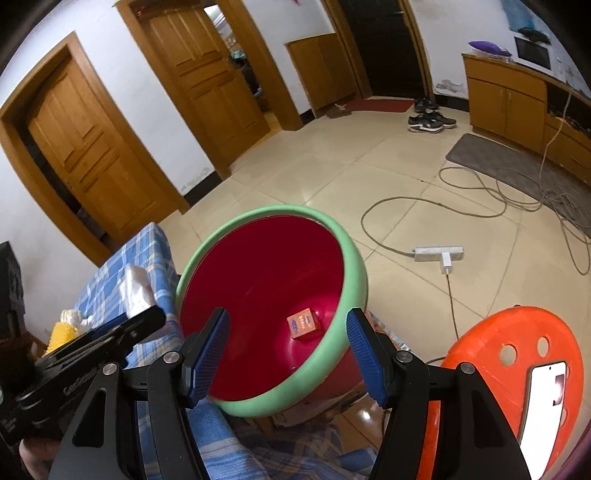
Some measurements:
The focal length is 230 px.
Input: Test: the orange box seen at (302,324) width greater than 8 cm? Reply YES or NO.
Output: NO
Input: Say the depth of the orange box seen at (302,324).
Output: 39.9 cm
